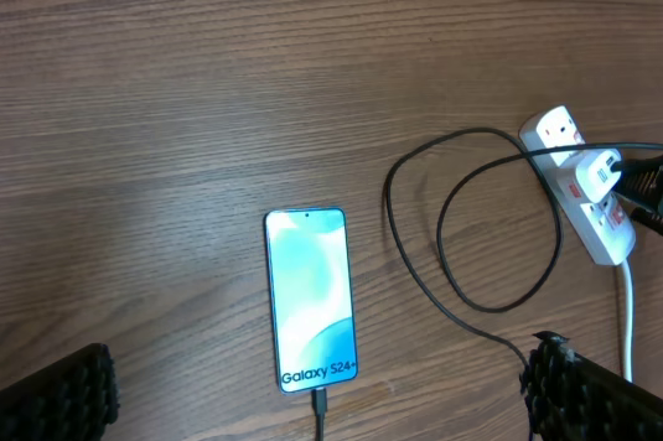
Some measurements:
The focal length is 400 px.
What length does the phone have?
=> Roughly 15.8 cm.
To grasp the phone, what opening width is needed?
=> Roughly 7.5 cm.
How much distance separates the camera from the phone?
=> Roughly 35.9 cm.
